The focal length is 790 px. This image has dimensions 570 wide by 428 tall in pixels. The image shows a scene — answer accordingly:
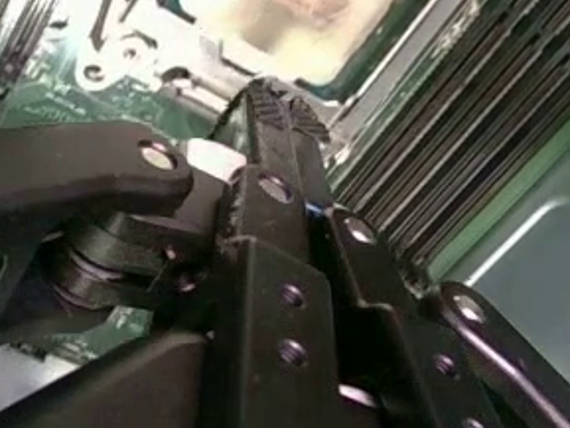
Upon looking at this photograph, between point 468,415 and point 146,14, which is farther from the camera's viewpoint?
point 146,14

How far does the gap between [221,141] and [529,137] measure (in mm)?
92

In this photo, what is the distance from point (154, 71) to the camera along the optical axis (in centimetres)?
18.7

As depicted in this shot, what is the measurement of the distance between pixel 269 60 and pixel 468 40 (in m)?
0.049

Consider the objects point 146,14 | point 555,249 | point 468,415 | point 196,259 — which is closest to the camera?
point 468,415

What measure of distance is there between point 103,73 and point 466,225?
0.109 metres

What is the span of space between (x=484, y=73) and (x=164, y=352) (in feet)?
0.460

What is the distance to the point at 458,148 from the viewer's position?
21.1cm

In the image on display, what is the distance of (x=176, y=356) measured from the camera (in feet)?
0.273

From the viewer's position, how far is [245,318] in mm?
85

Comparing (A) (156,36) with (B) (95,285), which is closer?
(B) (95,285)

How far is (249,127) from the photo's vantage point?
5.88 inches

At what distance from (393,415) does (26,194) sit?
0.160 ft

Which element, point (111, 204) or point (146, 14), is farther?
point (146, 14)

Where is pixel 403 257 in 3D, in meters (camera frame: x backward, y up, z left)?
(-0.228, -0.012, -0.033)

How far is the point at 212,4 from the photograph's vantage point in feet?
0.576

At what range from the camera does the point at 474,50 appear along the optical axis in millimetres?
195

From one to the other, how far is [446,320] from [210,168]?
4.5cm

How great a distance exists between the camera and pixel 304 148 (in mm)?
153

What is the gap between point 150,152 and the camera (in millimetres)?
114

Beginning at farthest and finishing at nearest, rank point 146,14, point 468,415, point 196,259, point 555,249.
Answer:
1. point 555,249
2. point 146,14
3. point 196,259
4. point 468,415

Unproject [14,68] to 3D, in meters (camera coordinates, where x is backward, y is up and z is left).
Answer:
(-0.185, 0.036, 0.066)

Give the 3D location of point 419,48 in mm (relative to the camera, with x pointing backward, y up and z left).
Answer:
(-192, 40, -32)
